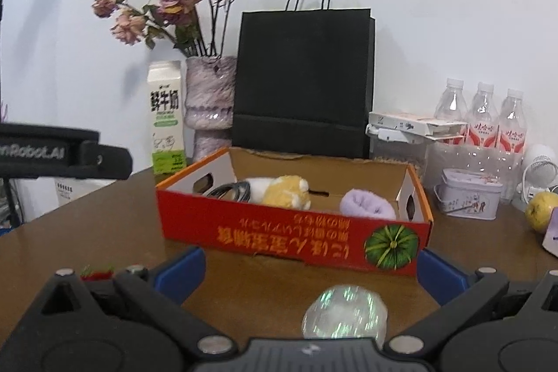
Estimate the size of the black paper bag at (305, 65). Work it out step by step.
Physical size ≈ 25.8 cm
Edges: (299, 153), (310, 10)
Size in the image = √((310 - 299)² + (153 - 10)²) = 143 px
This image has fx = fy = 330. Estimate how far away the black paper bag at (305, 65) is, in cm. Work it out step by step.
Depth = focal length · physical size / size in the image = 330 · 25.8 / 143 = 59.5 cm
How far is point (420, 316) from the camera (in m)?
0.28
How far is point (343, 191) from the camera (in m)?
0.57
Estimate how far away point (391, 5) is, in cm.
57.4
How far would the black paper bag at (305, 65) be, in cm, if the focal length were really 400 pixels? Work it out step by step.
Depth = focal length · physical size / size in the image = 400 · 25.8 / 143 = 72.2 cm
